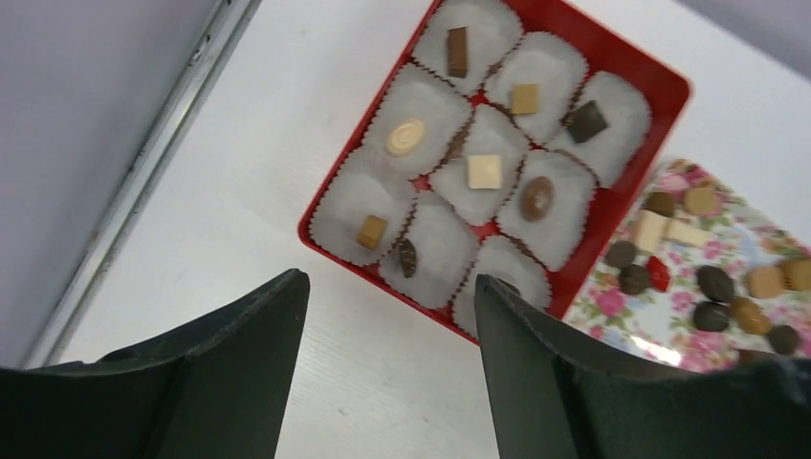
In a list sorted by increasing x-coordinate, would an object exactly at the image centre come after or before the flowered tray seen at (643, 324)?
before
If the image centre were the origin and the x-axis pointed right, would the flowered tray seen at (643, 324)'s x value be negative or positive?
positive
